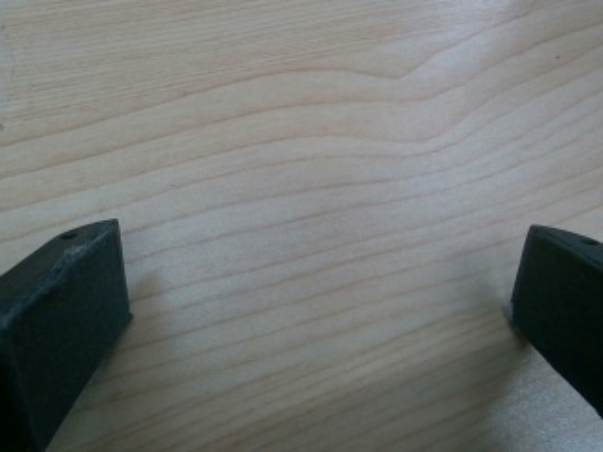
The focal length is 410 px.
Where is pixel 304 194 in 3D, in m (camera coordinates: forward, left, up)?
(0.112, -0.001, 0.009)

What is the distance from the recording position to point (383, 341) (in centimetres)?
9.7

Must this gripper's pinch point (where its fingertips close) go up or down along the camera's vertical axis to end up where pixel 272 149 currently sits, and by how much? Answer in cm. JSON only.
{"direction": "up", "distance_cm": 2.9}

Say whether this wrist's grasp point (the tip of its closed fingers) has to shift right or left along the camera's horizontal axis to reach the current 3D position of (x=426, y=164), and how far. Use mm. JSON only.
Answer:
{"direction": "right", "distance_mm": 31}

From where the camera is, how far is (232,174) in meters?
0.113

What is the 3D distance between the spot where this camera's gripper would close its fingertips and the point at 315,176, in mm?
21

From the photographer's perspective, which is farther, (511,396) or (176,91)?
(176,91)

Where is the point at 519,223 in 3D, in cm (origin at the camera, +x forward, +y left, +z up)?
(11.3, -5.8, 0.1)

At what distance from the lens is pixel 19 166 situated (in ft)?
0.362

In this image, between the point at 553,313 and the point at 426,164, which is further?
the point at 426,164

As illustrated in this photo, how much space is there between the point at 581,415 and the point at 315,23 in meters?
0.134

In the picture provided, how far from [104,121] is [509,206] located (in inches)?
4.68

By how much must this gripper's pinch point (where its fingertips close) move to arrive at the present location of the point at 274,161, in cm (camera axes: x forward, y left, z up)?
(0.3, 1.2, 2.5)

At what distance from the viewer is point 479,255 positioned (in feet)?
0.354

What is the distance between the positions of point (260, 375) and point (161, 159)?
0.214 ft

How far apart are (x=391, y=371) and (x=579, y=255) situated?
0.045 meters

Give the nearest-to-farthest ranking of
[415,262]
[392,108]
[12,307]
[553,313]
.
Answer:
[12,307] < [553,313] < [415,262] < [392,108]

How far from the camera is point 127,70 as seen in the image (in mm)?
127

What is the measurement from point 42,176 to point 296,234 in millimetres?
73

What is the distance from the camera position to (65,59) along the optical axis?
128 mm

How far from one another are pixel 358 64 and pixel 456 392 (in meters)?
0.100

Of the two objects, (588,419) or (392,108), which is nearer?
(588,419)

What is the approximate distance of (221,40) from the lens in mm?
135

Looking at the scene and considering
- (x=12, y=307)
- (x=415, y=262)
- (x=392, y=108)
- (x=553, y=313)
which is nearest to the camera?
(x=12, y=307)

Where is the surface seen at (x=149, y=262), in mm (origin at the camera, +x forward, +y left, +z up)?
(101, 38, -9)

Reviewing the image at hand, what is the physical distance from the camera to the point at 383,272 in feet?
0.342

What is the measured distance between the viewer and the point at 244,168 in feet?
0.376
